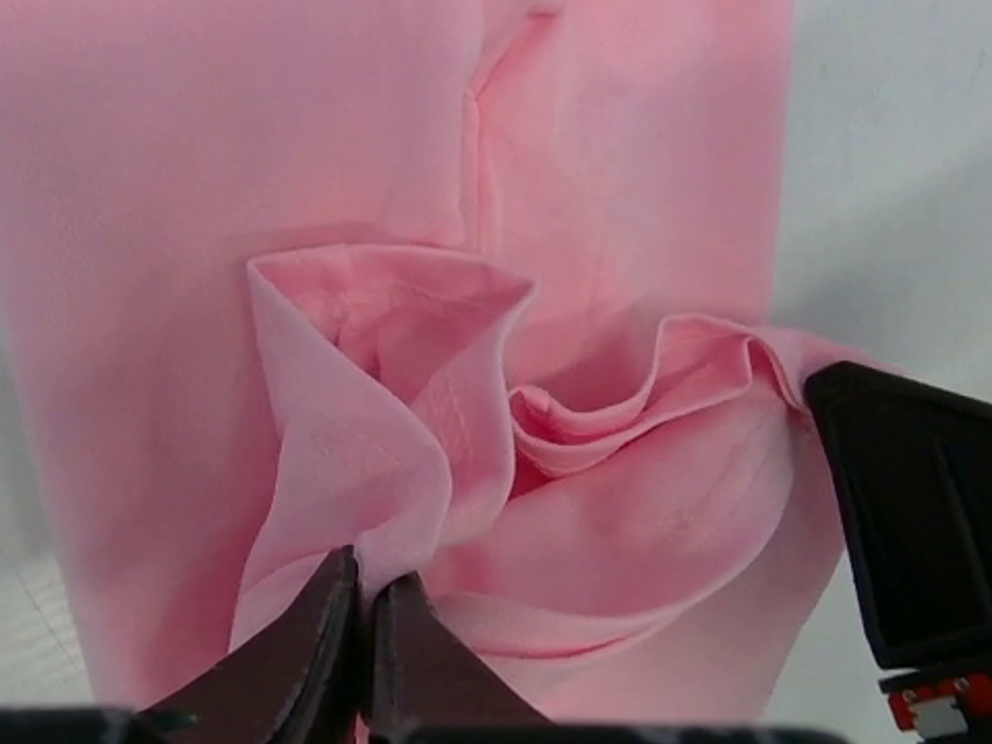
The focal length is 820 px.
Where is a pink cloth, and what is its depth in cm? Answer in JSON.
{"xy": [382, 255], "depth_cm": 18.7}
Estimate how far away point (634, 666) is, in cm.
25.9
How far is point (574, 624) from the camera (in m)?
0.195
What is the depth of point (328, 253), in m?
0.185
